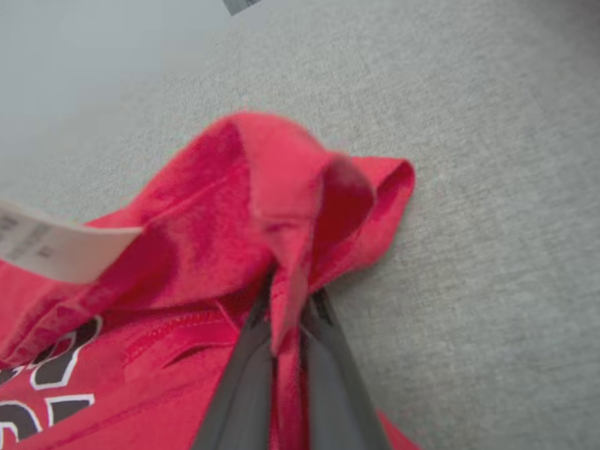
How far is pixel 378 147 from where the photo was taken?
13.5cm

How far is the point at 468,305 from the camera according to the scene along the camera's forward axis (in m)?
0.095

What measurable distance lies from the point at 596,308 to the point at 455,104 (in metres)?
0.087

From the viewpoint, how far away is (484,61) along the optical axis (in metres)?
0.140

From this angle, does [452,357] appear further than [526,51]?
No

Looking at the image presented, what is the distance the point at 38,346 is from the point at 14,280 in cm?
3.9

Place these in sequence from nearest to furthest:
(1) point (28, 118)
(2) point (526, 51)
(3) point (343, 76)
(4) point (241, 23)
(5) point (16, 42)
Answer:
(2) point (526, 51)
(3) point (343, 76)
(4) point (241, 23)
(5) point (16, 42)
(1) point (28, 118)

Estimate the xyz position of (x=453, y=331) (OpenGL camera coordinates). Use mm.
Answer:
(45, -31, -93)

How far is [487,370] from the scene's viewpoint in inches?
3.38

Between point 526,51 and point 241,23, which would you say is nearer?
point 526,51

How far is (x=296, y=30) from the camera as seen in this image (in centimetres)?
22.2

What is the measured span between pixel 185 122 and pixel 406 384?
0.191 meters

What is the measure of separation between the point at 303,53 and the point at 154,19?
0.510m

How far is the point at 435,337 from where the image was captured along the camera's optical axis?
94 millimetres

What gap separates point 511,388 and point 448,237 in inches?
1.83

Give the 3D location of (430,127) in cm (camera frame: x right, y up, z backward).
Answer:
(5.1, 3.8, -13.2)

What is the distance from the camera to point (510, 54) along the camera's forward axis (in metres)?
0.138

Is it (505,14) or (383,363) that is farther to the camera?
(505,14)

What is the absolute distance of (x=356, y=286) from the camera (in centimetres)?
10.9

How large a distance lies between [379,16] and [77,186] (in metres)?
0.224

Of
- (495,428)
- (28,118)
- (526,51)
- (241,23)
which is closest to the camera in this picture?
(495,428)

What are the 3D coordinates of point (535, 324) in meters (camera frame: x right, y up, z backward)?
(0.064, -0.027, -0.087)

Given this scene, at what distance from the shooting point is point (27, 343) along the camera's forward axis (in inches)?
5.45
